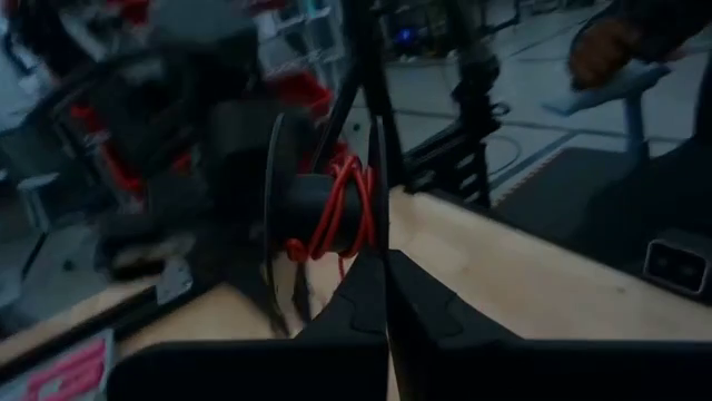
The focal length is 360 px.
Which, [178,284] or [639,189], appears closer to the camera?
[178,284]

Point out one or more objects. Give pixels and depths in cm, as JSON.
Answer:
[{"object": "black spool", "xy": [324, 212], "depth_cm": 12.7}]

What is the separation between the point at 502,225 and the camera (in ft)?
1.619

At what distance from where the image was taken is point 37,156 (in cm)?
253.5

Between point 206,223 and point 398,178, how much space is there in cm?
48.4

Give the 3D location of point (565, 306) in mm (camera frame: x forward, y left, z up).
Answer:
(356, -207, -103)

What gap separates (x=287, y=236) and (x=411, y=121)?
11.255 ft

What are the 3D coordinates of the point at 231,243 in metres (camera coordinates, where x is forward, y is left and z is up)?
(0.228, 0.080, -0.025)

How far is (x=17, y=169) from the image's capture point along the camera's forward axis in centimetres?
247.5

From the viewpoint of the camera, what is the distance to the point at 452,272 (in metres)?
0.443

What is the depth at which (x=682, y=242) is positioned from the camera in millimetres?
320

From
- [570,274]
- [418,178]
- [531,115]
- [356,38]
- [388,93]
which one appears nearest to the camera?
[570,274]

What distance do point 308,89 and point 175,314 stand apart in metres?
1.791

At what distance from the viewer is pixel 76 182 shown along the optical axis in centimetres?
257.0

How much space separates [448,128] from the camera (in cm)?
80.3

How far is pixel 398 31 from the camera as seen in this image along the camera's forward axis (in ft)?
17.058

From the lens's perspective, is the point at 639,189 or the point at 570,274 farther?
the point at 639,189

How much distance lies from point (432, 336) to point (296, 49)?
2.406 metres
